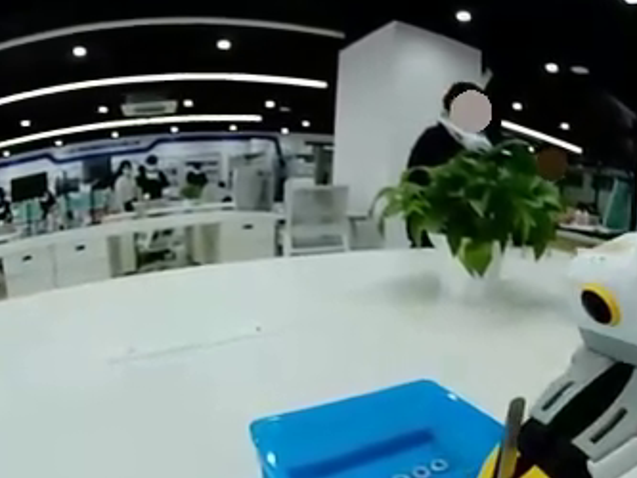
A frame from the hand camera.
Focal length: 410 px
Query: Give a pixel on a potted plant, and its distance along the optical axis in inches. Don't guess: give not visible if it isn't shown.
Result: column 483, row 209, 26.2 inches
Query: At which pixel can you see a white table, and how far away, in inches? Don't guess: give not visible if it isn't shown.
Result: column 83, row 412, 14.2 inches
Query: How far away from the viewer does the spot at pixel column 616, row 115 sit?
Result: 63.0 inches
